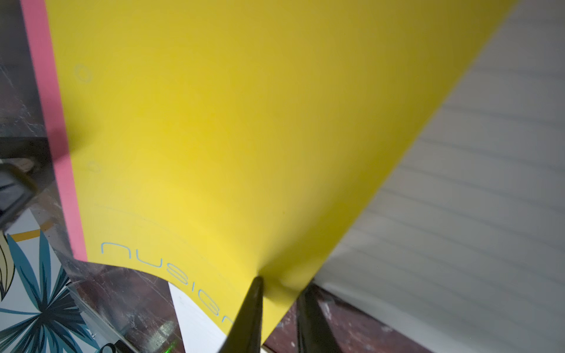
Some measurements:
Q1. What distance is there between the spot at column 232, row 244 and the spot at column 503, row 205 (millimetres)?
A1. 95mm.

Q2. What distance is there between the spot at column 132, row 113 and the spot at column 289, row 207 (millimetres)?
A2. 69mm.

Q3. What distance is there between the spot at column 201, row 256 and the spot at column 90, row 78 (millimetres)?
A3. 89mm.

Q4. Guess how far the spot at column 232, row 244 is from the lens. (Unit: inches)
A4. 3.8in.

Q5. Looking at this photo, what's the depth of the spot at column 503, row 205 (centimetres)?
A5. 4.9cm.

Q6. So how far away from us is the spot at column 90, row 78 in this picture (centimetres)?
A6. 7.6cm.

